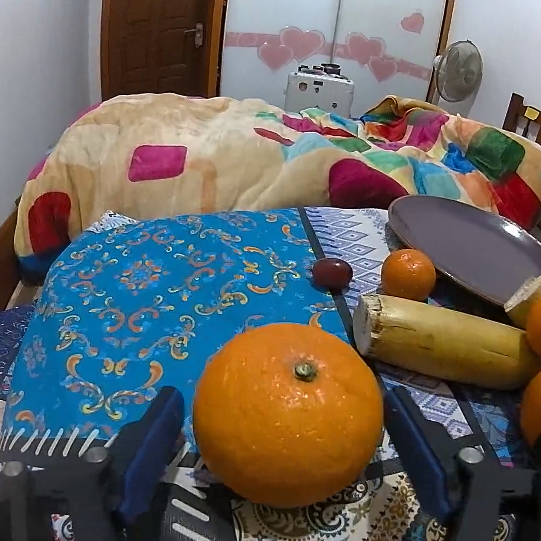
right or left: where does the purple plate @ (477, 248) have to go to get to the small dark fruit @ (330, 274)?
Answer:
left
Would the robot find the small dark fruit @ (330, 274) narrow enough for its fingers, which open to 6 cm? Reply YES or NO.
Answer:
YES
